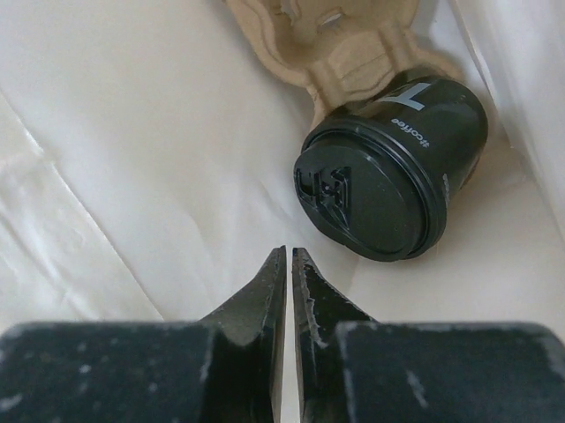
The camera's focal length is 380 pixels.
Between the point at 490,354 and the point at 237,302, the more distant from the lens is the point at 237,302.
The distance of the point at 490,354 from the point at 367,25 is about 0.280 m.
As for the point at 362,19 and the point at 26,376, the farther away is the point at 362,19.
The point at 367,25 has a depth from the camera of 0.268 m.
